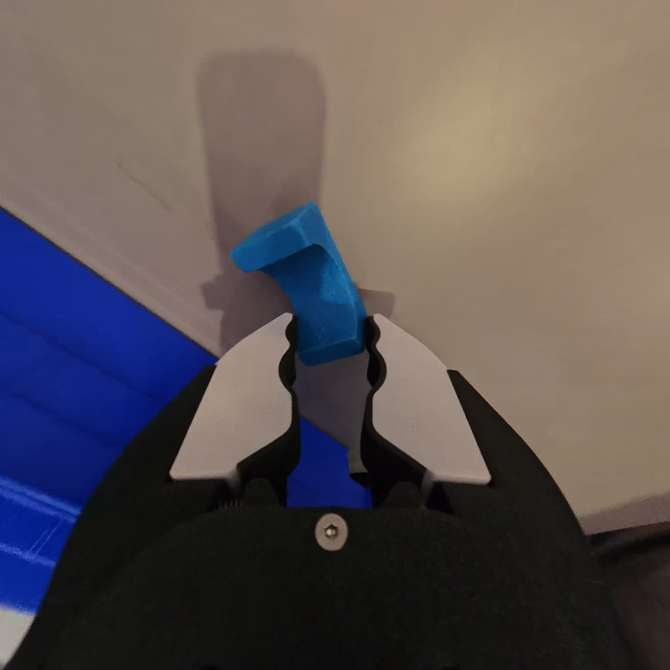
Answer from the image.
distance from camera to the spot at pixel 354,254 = 14 cm
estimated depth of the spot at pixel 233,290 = 16 cm
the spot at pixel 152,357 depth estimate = 15 cm
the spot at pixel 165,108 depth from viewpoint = 11 cm
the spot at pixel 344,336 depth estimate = 13 cm
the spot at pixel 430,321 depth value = 16 cm
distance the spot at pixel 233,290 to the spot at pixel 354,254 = 7 cm
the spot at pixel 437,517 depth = 5 cm
